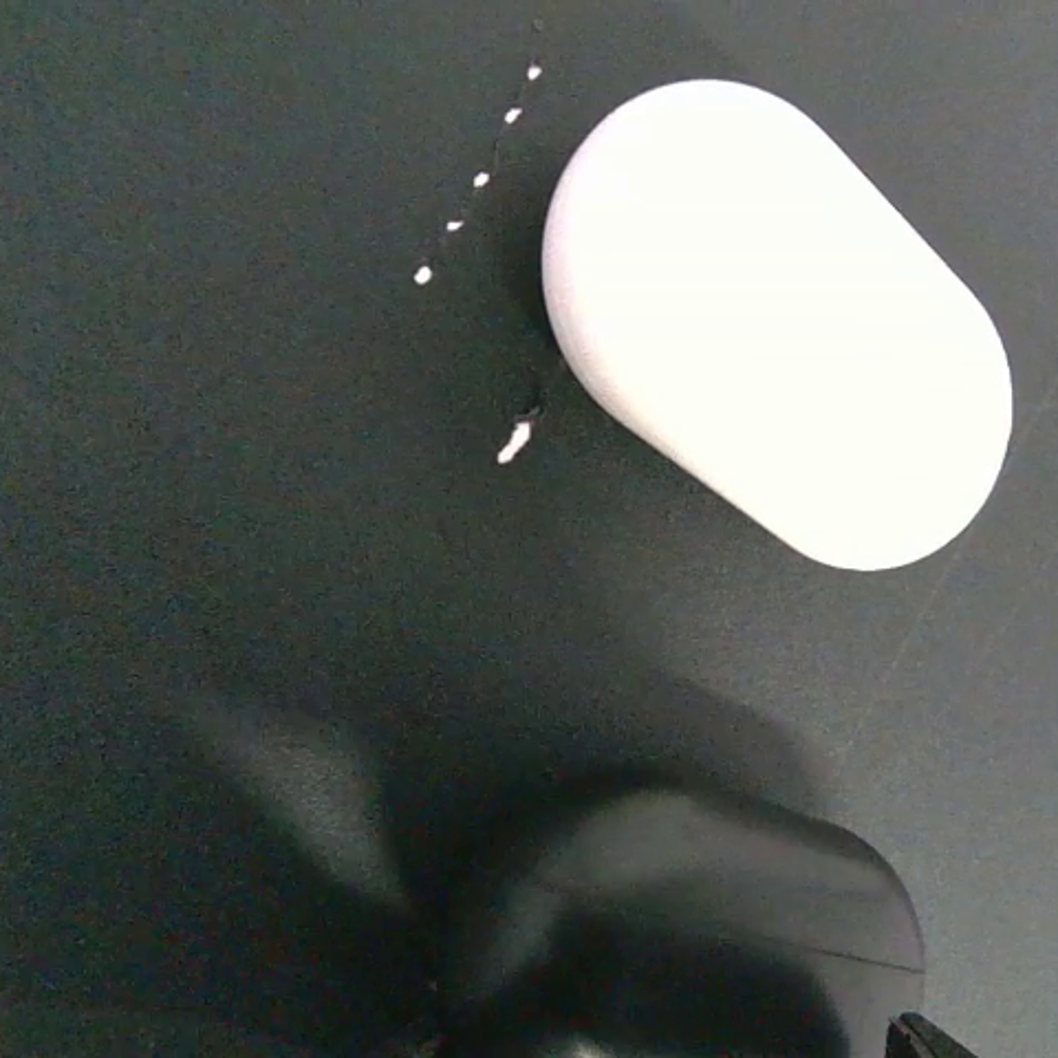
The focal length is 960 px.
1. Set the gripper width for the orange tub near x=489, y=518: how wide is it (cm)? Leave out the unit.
orange tub not visible
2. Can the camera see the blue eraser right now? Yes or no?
no
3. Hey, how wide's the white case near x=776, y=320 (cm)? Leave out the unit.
3.9
